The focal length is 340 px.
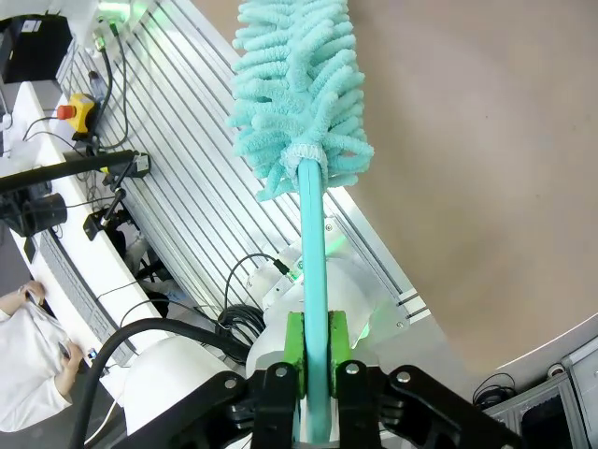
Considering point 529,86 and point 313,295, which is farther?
point 529,86

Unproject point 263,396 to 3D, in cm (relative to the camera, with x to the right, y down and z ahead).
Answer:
(-0.7, 4.7, 9.1)

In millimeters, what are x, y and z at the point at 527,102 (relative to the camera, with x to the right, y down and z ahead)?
(235, -129, 260)

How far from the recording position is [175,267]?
767 mm

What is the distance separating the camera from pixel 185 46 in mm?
547

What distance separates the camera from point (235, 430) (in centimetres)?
9.7

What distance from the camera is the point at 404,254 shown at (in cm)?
38.0

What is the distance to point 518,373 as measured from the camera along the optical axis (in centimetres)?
105.5

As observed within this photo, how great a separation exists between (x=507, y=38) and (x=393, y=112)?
0.151 metres

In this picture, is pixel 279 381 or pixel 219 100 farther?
pixel 219 100

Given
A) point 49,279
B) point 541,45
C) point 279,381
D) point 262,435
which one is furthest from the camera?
point 49,279

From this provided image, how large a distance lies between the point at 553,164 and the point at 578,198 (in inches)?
1.87

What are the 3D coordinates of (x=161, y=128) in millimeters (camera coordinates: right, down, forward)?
(-264, -218, 652)

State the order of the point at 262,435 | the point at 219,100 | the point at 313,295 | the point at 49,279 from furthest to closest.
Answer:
the point at 49,279
the point at 219,100
the point at 313,295
the point at 262,435

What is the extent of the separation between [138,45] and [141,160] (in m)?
0.254

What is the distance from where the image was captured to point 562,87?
23.3 cm

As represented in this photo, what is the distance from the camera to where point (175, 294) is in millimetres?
799

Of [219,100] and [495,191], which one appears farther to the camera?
[219,100]

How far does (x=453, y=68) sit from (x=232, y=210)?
0.456 metres

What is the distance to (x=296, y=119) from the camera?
149 millimetres

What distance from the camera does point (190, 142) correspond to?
63.3cm

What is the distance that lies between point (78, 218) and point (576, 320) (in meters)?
0.983

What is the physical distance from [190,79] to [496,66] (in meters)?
0.520
